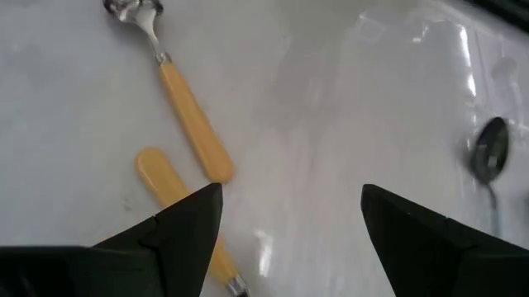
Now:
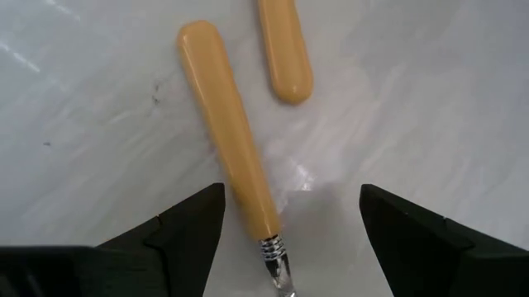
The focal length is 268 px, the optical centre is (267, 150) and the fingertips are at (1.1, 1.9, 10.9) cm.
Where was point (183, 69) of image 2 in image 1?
[142, 181]
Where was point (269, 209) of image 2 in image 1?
[228, 261]
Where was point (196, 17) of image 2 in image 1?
[144, 147]
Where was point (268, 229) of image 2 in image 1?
[229, 274]
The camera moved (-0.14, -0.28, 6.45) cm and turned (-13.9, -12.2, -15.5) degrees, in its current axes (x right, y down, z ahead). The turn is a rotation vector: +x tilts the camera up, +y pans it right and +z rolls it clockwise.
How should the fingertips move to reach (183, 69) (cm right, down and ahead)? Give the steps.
Same point in image 1: (142, 181)
Lens distortion: small
With the camera's turn undone = (142, 181) rotated by (13.9, 12.2, 15.5) degrees = (209, 91)
Shift in x = 209 − 183 = 26 px
Pixels from centre = 209 − 267 = -58 px
Depth = (focal length × move right − pixels from centre × move ahead) ÷ shift = (268 × (-0.14) − (-58) × 6.45) ÷ 26 = (-37.52 − (-374.1)) ÷ 26 = 336.58 ÷ 26 = 12.9 cm
Right of the camera = (x − centre x) × depth ÷ focal length = (183 − 267) × 12.9 ÷ 268 = -4.0 cm
Down from the camera = (y − centre y) × depth ÷ focal length = (69 − 150) × 12.9 ÷ 268 = -3.9 cm
From the fingertips = (right, down, depth) − fingertips = (-4.0, -3.9, 12.9) − (1.1, 1.9, 10.9) = (-5.1, -5.8, 2.0) cm
If I closed now, would that point be between the fingertips? no
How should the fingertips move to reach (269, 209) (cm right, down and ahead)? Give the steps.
Same point in image 1: (228, 261)
Lens distortion: small
With the camera's turn undone = (228, 261) rotated by (13.9, 12.2, 15.5) degrees = (268, 184)
Shift in y = 184 − 209 = -25 px
Pixels from centre = 184 − 150 = 34 px
Depth = (focal length × move down − pixels from centre × move ahead) ÷ shift = (268 × (-0.28) − 34 × 6.45) ÷ (-25) = (-75.04 − 219.3) ÷ (-25) = -294.34 ÷ (-25) = 11.8 cm
Right of the camera = (x − centre x) × depth ÷ focal length = (269 − 267) × 11.8 ÷ 268 = 0.1 cm
Down from the camera = (y − centre y) × depth ÷ focal length = (209 − 150) × 11.8 ÷ 268 = 2.6 cm
From the fingertips = (right, down, depth) − fingertips = (0.1, 2.6, 11.8) − (1.1, 1.9, 10.9) = (-1.0, 0.7, 0.9) cm
If I closed now, would that point be between the fingertips? maybe
